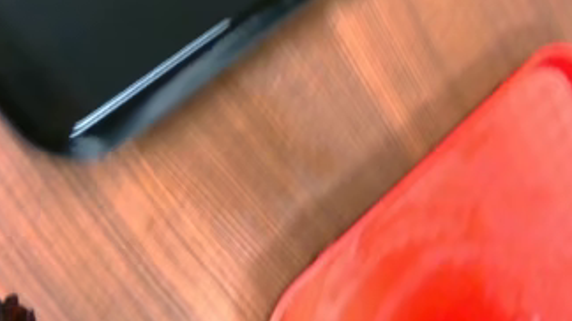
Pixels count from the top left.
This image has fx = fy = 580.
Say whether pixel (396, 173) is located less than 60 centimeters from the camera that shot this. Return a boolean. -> True
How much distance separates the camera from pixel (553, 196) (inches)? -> About 15.4 inches.
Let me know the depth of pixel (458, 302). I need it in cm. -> About 36.5 centimeters.
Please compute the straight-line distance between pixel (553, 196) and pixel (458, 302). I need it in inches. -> About 4.1 inches.
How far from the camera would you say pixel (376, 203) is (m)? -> About 0.328 meters.
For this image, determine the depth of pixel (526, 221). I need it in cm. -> About 38.4 centimeters.
